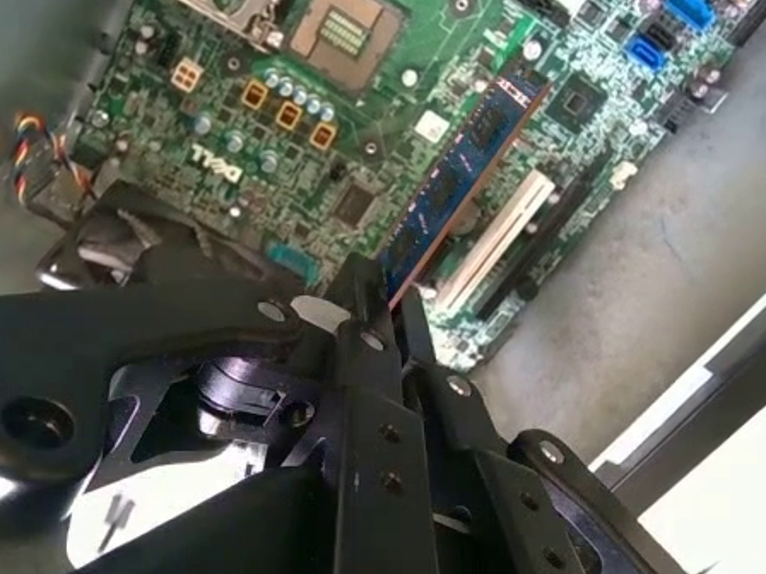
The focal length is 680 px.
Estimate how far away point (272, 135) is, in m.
0.33
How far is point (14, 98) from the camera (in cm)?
24.3
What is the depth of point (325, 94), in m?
0.32
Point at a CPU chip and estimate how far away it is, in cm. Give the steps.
Pixel: (344, 36)
Opposite edges: (308, 9), (384, 56)
Span in the image = √((384 - 308)² + (56 - 9)²) = 89 px
True span ≈ 3.9 cm
Distance = focal length × true span / span in the image = 680 × 3.9 / 89 = 29.8 cm
